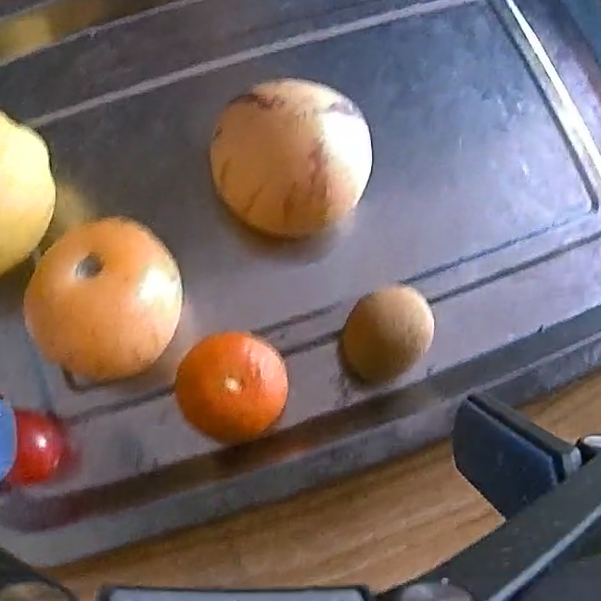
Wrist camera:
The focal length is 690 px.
For a vector drawn from the brown kiwi to the orange persimmon-like fruit at pixel <102, 298> in image coordinates, does its horizontal component point right or left?
left

If the brown kiwi shifted slightly left in the frame, would the horizontal distance between the brown kiwi and the pale streaked fruit at pixel <290, 157> shrink?
yes

If a finger tracing straight across the picture must touch the pale streaked fruit at pixel <290, 157> before the orange persimmon-like fruit at pixel <102, 298>, does it start from the right or left?
right

